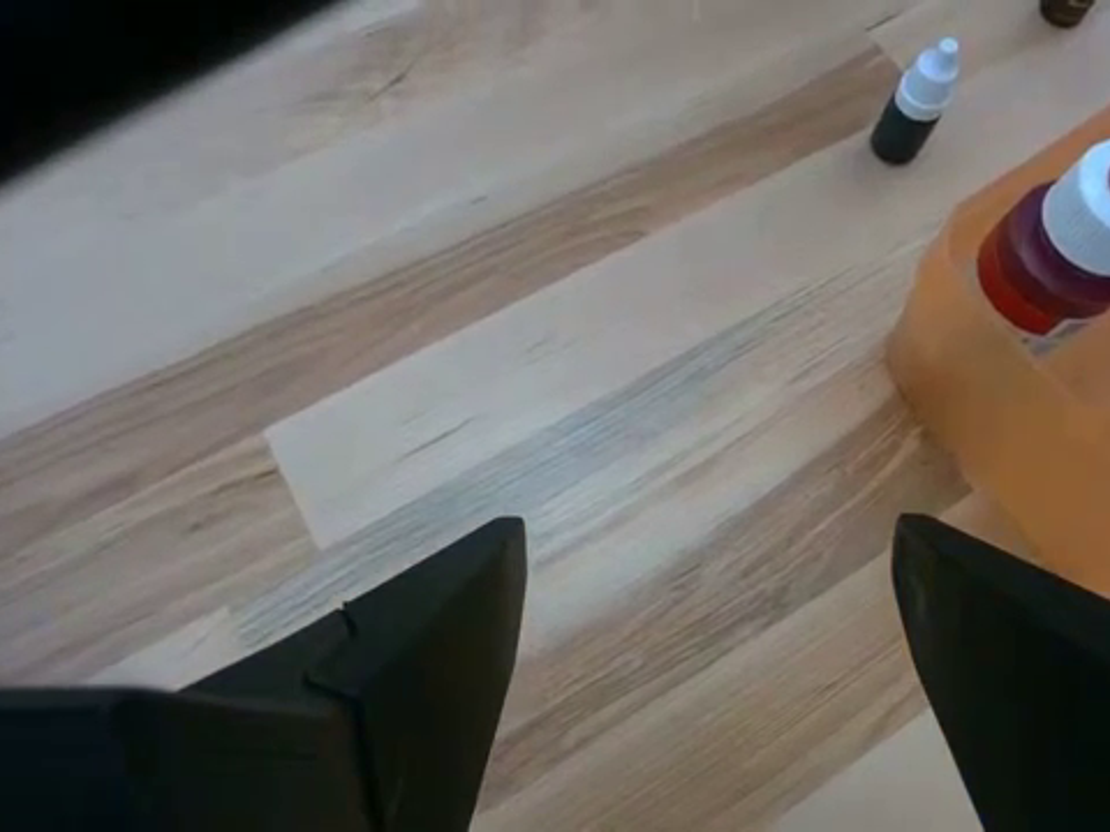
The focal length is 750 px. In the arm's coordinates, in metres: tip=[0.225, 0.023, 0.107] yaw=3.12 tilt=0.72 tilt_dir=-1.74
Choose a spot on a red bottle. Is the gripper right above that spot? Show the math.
Red bottle: at (1071, 246)
Where the gripper would land: (632, 630)
Gap right in the picture ≈ 0.098 m
Gap up in the picture ≈ 0.083 m
Picture right, in the arm's axes = (cos(yaw), sin(yaw)) = (cos(3.12), sin(3.12)) = (-1.000, 0.022)
Picture up, in the arm's axes = (-sin(yaw), cos(yaw)) = (-0.022, -1.000)
Move = gap right · picture right + gap up · picture up = 0.098 · (-1.000, 0.022) + 0.083 · (-0.022, -1.000) = (-0.100, -0.081) m
Goal = tip + move = (0.225, 0.023) + (-0.100, -0.081) = (0.125, -0.058) m
Distance to move = √((-0.100)² + (-0.081)²) = 0.129 m
Lined up (within 0.02 m)? 0.129 ≥ 0.02, so no
